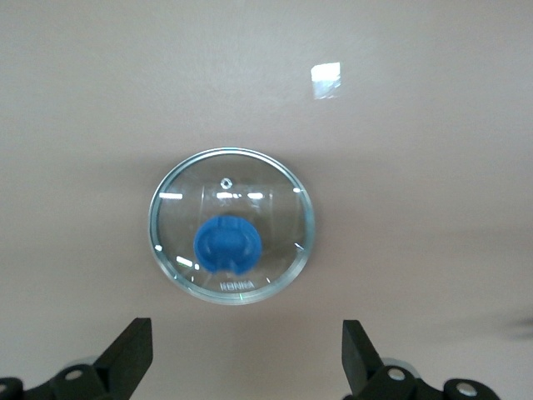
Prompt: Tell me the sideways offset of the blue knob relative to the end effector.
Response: 2.8 centimeters left

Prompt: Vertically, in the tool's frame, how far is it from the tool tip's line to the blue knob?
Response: 1.7 centimeters up

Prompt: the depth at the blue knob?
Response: 29.0 centimeters

